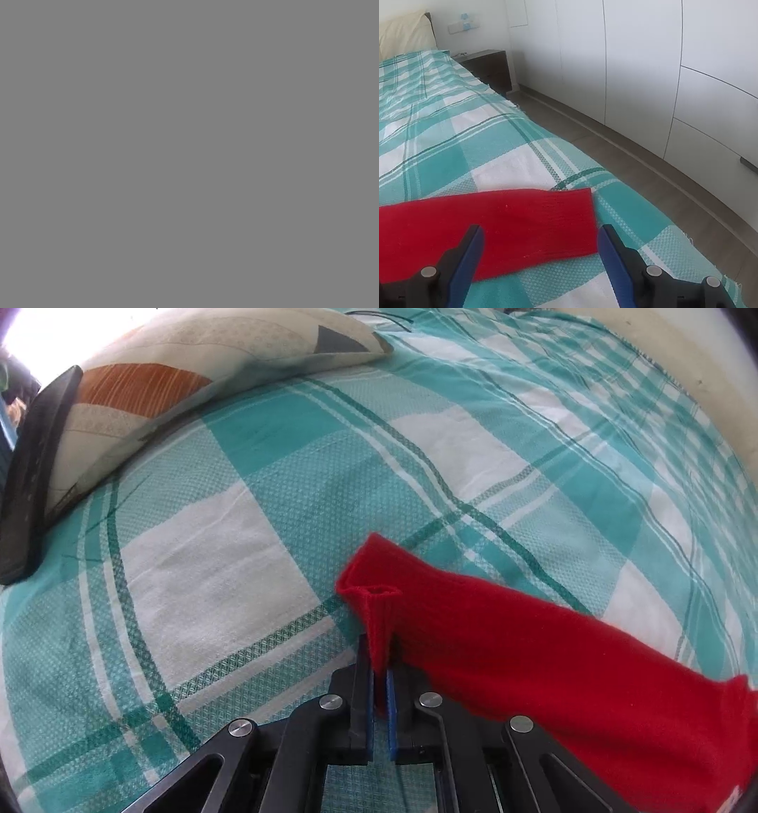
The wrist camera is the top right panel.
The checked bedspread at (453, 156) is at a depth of 262 mm.
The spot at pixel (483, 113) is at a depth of 342 mm.
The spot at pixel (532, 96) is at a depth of 1705 mm.
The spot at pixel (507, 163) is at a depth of 242 mm.
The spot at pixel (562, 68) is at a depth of 1264 mm.
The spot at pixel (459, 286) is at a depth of 67 mm.
